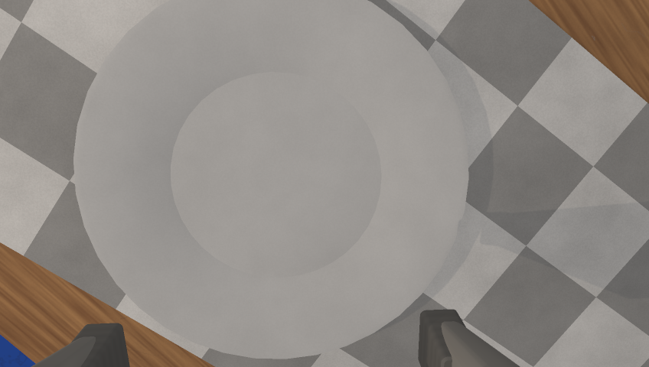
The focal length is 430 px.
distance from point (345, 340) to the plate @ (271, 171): 9.8 centimetres
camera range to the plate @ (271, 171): 21.9 centimetres
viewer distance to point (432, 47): 21.3 centimetres
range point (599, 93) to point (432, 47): 9.2 centimetres
